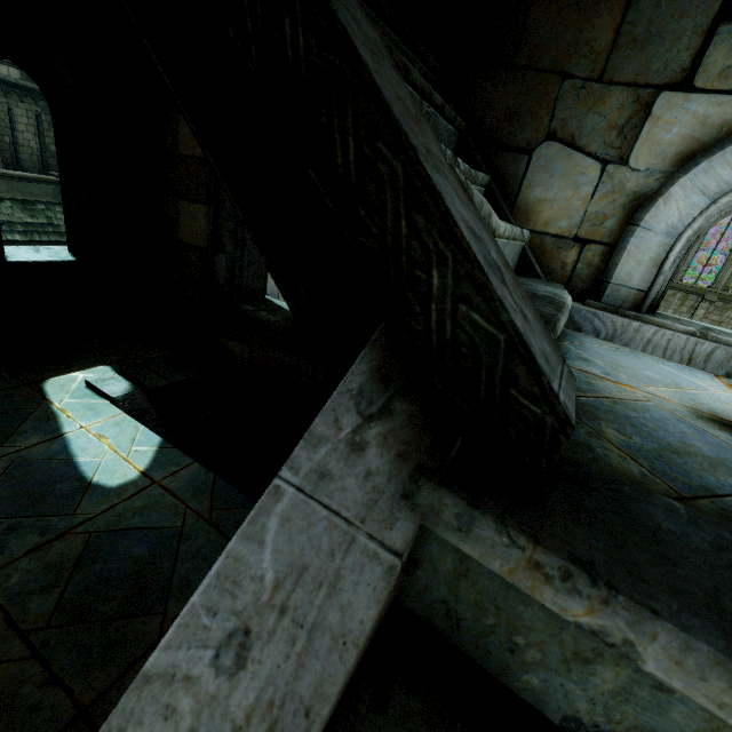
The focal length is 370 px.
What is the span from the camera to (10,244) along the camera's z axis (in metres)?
14.1

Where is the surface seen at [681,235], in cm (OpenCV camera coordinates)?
(188, -78, 218)

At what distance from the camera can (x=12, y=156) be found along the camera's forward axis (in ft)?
53.9

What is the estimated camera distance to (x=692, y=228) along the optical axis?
2.14 meters

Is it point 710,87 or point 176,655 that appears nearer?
point 176,655

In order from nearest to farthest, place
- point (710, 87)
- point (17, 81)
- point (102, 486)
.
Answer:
point (710, 87), point (102, 486), point (17, 81)

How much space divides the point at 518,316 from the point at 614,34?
105 inches

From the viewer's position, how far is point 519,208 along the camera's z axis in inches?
103

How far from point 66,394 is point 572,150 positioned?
4519mm

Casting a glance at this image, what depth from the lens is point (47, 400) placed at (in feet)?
10.6

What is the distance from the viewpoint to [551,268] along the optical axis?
2607 mm

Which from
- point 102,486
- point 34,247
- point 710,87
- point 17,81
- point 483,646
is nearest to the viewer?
point 483,646

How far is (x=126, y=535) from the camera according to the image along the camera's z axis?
2.25m

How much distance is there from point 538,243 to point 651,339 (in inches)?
37.8

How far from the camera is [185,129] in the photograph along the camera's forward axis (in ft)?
12.8

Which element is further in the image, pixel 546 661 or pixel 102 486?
pixel 102 486

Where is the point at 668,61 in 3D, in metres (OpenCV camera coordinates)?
(1.71, -1.72, 2.07)

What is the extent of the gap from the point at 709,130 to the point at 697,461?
2.14 metres

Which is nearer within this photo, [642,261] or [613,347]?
[613,347]

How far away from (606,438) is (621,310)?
168 cm

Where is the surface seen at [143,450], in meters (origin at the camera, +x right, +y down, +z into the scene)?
(-1.78, 0.67, 2.93)

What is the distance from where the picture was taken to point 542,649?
1.89ft

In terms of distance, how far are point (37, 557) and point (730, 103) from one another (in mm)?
4554
